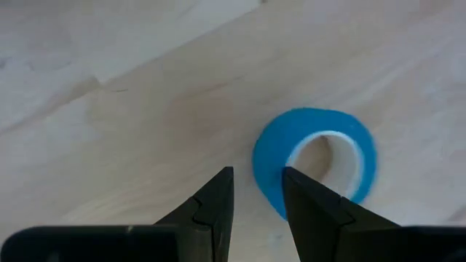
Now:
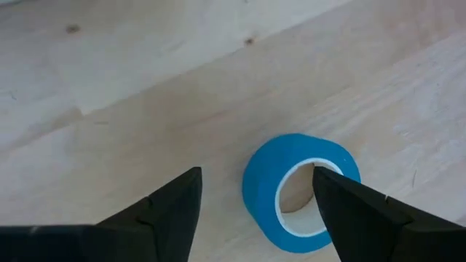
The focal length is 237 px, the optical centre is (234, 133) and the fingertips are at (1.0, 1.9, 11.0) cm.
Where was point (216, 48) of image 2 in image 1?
[228, 9]
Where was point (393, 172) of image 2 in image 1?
[422, 138]
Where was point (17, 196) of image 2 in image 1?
[46, 165]
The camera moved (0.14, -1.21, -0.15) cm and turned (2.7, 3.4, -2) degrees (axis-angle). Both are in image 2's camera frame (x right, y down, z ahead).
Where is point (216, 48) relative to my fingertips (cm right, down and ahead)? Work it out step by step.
Match in image 1: (228, 9)
Lens distortion: small
Without the rotation = (228, 9) rotated by (-2.7, -3.4, 2) degrees = (218, 22)
Parallax in y = 22 - 48 = -26 px
Pixels from centre = 22 - 133 = -111 px
Depth = (focal length × move down - pixels from centre × move ahead) / parallax = (237 × (-1.21) - (-111) × (-0.15)) / (-26) = (-286.77 - 16.65) / (-26) = -303.42 / (-26) = 11.7 cm
Right of the camera = (x - centre x) × depth / focal length = (216 - 234) × 11.7 / 237 = -0.9 cm
Down from the camera = (y - centre y) × depth / focal length = (48 - 133) × 11.7 / 237 = -4.2 cm
Offset = (right, down, depth) - fingertips = (-0.9, -4.2, 11.7) - (1.0, 1.9, 11.0) = (-1.9, -6.1, 0.7) cm
Between the fingers? no
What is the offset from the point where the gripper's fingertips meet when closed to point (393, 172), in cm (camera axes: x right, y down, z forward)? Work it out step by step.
Match in image 1: (422, 138)
Lens distortion: small
Without the rotation = (422, 138) rotated by (-2.7, -3.4, 2) degrees = (400, 155)
Parallax in y = 155 - 172 = -17 px
Pixels from centre = 155 - 133 = 22 px
Depth = (focal length × move down - pixels from centre × move ahead) / parallax = (237 × (-1.21) - 22 × (-0.15)) / (-17) = (-286.77 - (-3.3)) / (-17) = -283.47 / (-17) = 16.7 cm
Right of the camera = (x - centre x) × depth / focal length = (393 - 234) × 16.7 / 237 = 11.2 cm
Down from the camera = (y - centre y) × depth / focal length = (172 - 133) × 16.7 / 237 = 2.7 cm
Offset = (right, down, depth) - fingertips = (11.2, 2.7, 16.7) - (1.0, 1.9, 11.0) = (10.2, 0.8, 5.7) cm
Between the fingers? no
